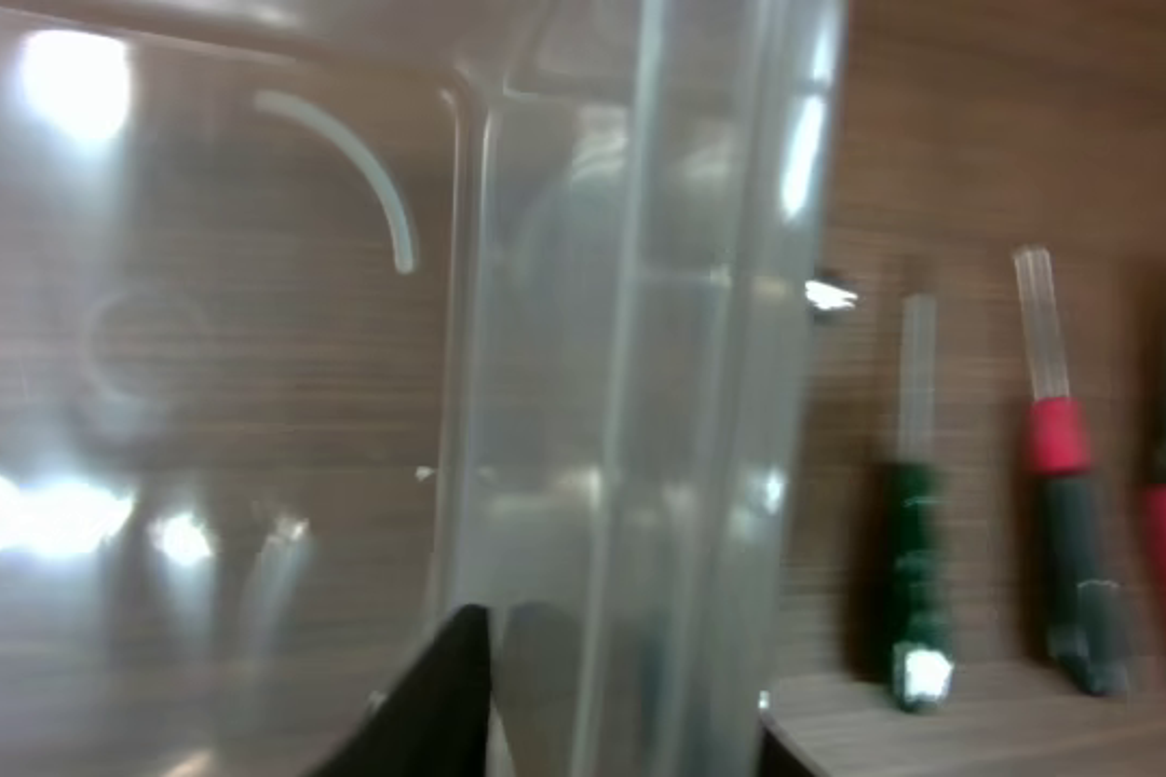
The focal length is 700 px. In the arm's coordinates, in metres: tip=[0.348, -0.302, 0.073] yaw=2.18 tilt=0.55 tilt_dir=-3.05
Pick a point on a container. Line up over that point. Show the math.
Container: at (348, 262)
Going straight down, the gripper lands at: (473, 529)
Offset right in the image ≈ -0.032 m
Offset up in the image ≈ 0.065 m
Image right, in the arm's axes = (cos(yaw), sin(yaw)) = (cos(2.18), sin(2.18)) = (-0.572, 0.820)
Image up, in the arm's axes = (-sin(yaw), cos(yaw)) = (-0.820, -0.572)
Move = offset right · image right + offset up · image up = -0.032 · (-0.572, 0.820) + 0.065 · (-0.820, -0.572) = (-0.035, -0.063) m
Goal = tip + move = (0.348, -0.302) + (-0.035, -0.063) = (0.313, -0.365) m
Distance to move = √((-0.035)² + (-0.063)²) = 0.072 m
Lined up already (within 0.02 m)? 0.072 ≥ 0.02, so no
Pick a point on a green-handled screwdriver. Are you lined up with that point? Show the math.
Green-handled screwdriver: at (914, 639)
Going straight down, the gripper lands at: (473, 529)
Offset right in the image ≈ 0.125 m
Offset up in the image ≈ -0.036 m
Image right, in the arm's axes = (cos(yaw), sin(yaw)) = (cos(2.18), sin(2.18)) = (-0.572, 0.820)
Image up, in the arm's axes = (-sin(yaw), cos(yaw)) = (-0.820, -0.572)
Move = offset right · image right + offset up · image up = 0.125 · (-0.572, 0.820) + (-0.036) · (-0.820, -0.572) = (-0.042, 0.123) m
Goal = tip + move = (0.348, -0.302) + (-0.042, 0.123) = (0.306, -0.179) m
Distance to move = √((-0.042)² + 0.123²) = 0.130 m
Lined up (within 0.02 m)? 0.130 ≥ 0.02, so no
